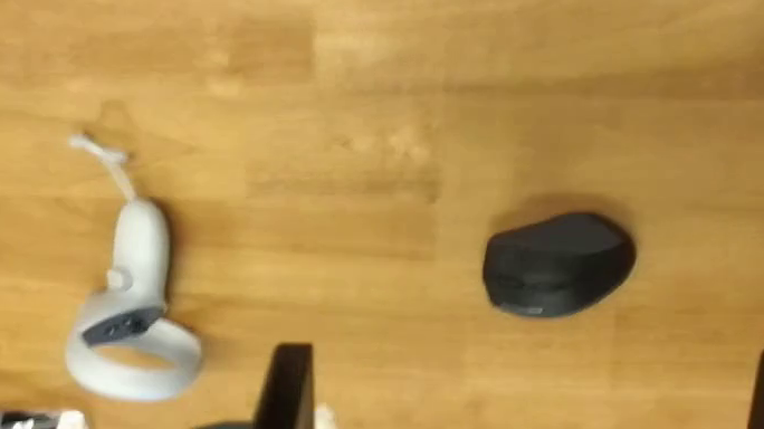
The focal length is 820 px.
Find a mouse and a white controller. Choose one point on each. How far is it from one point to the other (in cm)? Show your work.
Mouse: pixel (559, 264), depth ≈ 54.6 cm
White controller: pixel (140, 266), depth ≈ 58.0 cm
Difference in the image plane ≈ 28.9 cm
Depth difference = 58.0 − 54.6 = 3.4 cm
Total distance = √(difference in the image plane² + depth difference²) = √(28.9² + 3.4²) = 29.1 cm
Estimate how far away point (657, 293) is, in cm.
58.7
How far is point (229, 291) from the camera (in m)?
0.616
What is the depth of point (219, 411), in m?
0.673
